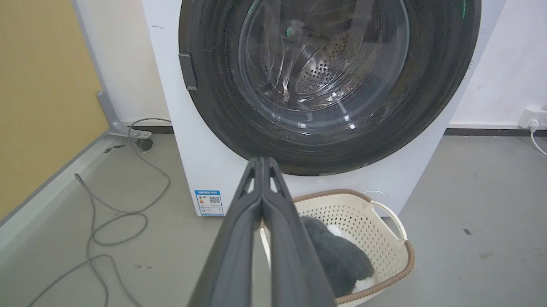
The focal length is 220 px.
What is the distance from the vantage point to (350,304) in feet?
1.450

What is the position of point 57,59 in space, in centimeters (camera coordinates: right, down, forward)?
(-74.9, -32.8, 71.5)

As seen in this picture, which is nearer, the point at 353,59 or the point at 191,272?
the point at 353,59

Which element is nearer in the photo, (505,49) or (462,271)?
(462,271)

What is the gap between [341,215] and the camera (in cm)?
61.0

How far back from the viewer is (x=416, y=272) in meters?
0.569

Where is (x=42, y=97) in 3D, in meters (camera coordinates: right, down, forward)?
(-0.758, -0.185, 0.675)

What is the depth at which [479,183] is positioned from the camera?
0.837 meters

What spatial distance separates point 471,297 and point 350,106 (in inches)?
21.43

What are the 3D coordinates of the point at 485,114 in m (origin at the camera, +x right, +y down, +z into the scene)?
(1.024, -0.189, 1.055)

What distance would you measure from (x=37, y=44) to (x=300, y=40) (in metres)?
0.841

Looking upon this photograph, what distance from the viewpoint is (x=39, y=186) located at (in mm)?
679

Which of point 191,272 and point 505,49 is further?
point 505,49

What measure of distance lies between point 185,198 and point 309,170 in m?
0.474

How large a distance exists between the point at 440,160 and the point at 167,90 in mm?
1071

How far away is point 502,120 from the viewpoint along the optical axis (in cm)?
107.8

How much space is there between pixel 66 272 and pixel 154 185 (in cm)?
34.5

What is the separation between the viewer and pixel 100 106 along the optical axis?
92.4 cm

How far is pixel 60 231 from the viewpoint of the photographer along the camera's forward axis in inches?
25.29

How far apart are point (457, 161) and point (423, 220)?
42.9 cm

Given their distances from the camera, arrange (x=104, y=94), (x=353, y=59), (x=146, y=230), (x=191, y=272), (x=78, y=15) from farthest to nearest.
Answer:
(x=104, y=94) → (x=78, y=15) → (x=146, y=230) → (x=191, y=272) → (x=353, y=59)

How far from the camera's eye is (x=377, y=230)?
1.788 feet

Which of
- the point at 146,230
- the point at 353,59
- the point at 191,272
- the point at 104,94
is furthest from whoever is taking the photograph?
the point at 104,94
